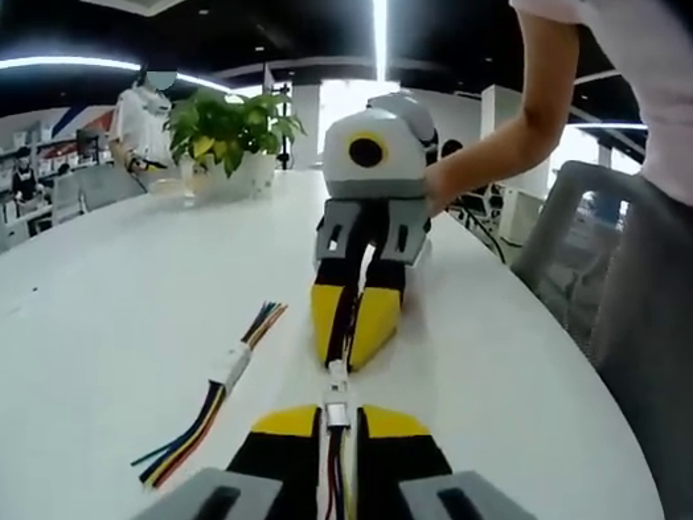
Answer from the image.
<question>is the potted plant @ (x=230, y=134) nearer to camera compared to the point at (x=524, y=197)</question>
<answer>yes</answer>
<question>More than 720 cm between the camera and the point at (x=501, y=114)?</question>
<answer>no</answer>
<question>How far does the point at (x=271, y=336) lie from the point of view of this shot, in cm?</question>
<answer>approximately 17.4 cm</answer>
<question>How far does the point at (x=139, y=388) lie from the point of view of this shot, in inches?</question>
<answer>approximately 4.4 in</answer>
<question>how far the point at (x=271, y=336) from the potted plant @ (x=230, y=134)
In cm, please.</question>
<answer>approximately 59.3 cm</answer>
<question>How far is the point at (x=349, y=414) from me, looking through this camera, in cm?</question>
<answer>approximately 11.8 cm</answer>
